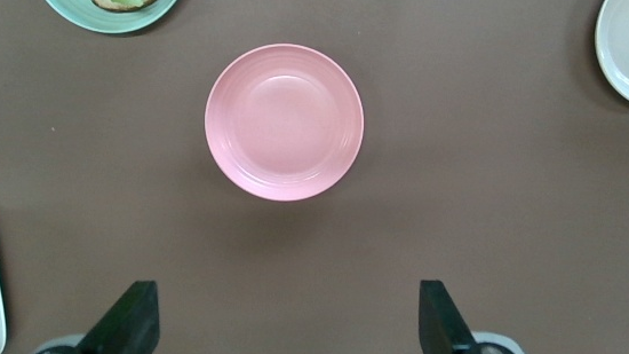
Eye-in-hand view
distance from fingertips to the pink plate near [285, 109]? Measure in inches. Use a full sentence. The distance from the fingertips to the pink plate near [285, 109] is 16.4 inches.
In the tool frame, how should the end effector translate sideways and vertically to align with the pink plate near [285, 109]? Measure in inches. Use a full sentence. In gripper coordinates, pointing the fingers straight at the pink plate near [285, 109] calls for a shift of 1.3 inches left and 1.7 inches up.
